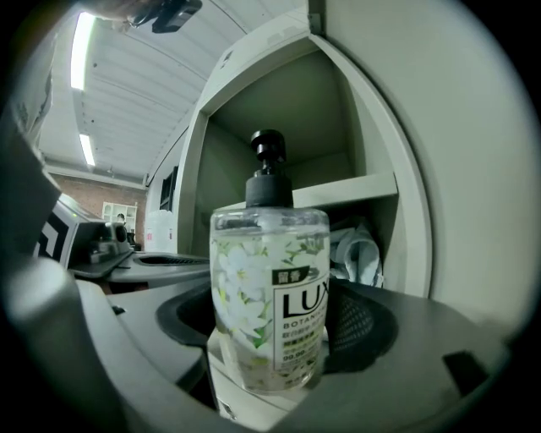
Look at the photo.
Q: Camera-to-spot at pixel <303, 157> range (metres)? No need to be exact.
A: About 0.46 m.
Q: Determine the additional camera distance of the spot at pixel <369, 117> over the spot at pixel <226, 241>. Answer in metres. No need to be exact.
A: About 0.04 m.
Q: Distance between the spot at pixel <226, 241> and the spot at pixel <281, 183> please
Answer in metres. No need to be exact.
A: About 0.05 m.
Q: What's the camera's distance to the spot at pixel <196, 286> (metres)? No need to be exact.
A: About 0.07 m.
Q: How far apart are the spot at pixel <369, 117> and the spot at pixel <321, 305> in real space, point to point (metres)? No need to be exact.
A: About 0.18 m.
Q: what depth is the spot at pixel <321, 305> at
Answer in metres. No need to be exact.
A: About 0.07 m.
